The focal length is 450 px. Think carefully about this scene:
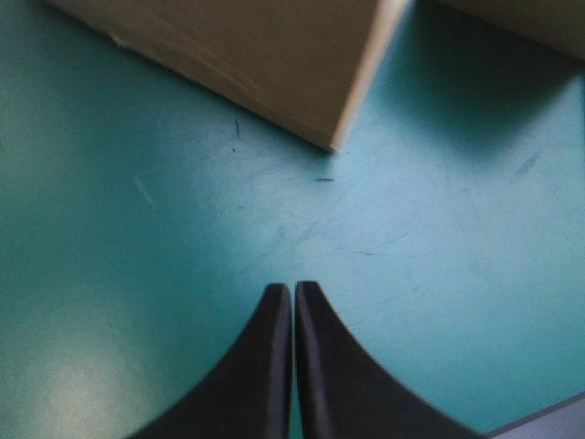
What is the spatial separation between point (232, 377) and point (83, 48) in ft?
0.708

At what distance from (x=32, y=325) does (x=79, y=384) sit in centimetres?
3.4

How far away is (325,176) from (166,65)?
0.326ft

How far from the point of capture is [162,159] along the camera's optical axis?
22.2cm

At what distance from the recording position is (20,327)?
20.2 cm

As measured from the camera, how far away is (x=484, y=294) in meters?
0.210

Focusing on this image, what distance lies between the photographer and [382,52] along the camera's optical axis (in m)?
0.237

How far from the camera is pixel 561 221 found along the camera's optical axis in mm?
219

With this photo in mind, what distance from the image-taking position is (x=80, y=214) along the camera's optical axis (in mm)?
215

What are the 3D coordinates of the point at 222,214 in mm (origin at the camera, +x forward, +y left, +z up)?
(216, 32, -8)

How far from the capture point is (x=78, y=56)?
0.770 ft

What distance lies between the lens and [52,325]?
0.664 ft

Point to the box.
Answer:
(257, 55)

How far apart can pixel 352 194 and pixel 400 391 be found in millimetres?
154

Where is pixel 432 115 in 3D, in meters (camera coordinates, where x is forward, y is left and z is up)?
(0.231, -0.073, 0.041)
